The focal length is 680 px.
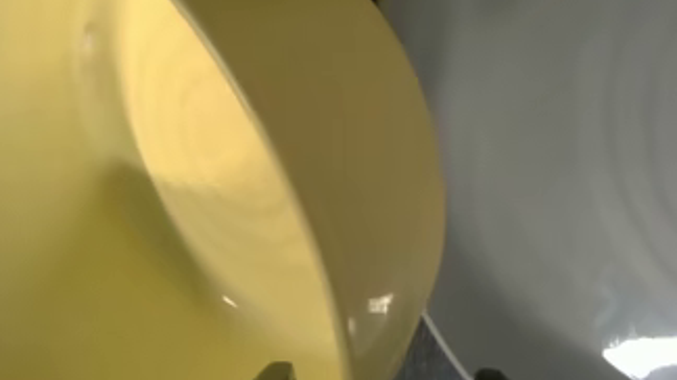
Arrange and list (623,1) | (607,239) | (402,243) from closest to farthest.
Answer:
(402,243) < (623,1) < (607,239)

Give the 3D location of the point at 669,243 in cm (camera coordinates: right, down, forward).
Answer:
(6.7, 1.1, 13.4)

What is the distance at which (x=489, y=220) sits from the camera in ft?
0.464

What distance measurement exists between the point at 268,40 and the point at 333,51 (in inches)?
0.48

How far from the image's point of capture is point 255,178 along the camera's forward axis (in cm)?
14.3

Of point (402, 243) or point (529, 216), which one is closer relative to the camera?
point (402, 243)

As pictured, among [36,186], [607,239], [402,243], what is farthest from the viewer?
[36,186]

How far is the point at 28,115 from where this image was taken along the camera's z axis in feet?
0.499

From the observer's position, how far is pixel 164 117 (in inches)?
5.94

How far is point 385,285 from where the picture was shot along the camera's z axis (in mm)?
84

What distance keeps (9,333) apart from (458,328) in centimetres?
9.7

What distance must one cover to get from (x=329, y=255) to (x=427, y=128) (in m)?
0.035

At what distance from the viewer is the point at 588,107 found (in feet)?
0.418

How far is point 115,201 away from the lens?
6.55 inches

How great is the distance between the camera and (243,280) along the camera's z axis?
157mm

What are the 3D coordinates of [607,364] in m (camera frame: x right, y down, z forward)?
(0.060, 0.038, 0.149)

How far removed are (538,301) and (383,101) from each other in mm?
75

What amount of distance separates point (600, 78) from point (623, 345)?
6.1 cm

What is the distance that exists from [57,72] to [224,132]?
0.133 ft

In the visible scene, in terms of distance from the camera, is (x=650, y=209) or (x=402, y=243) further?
(x=650, y=209)

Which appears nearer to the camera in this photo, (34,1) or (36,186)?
(34,1)

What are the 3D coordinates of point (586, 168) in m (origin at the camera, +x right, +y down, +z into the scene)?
(0.050, -0.004, 0.133)

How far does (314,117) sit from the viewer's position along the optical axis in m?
0.076
